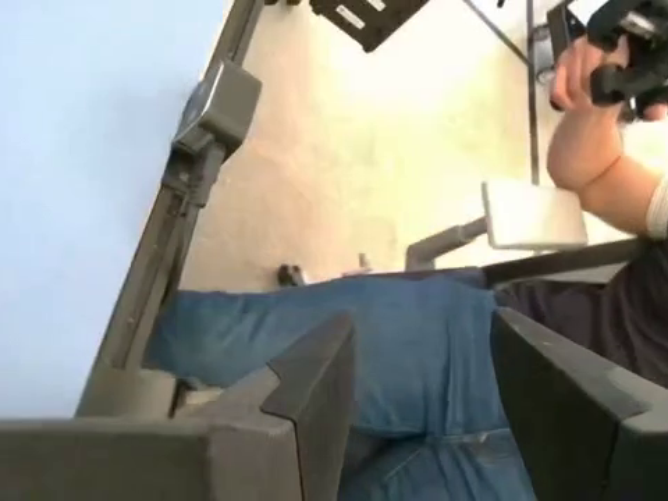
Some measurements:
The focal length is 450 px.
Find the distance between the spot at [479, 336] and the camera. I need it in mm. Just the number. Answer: 412
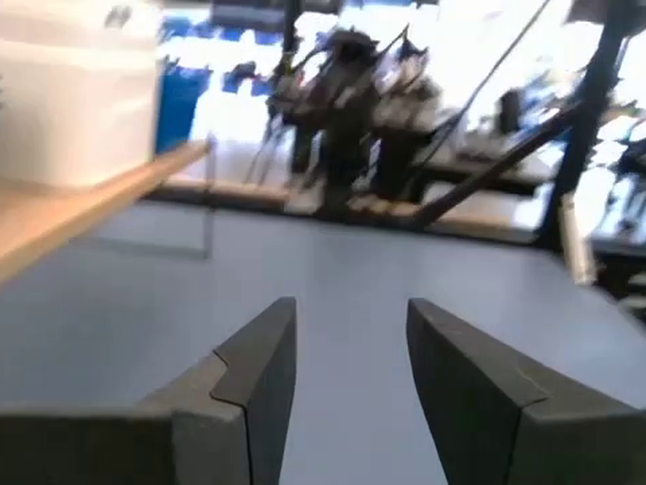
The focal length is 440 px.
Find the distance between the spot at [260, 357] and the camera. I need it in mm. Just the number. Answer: 74
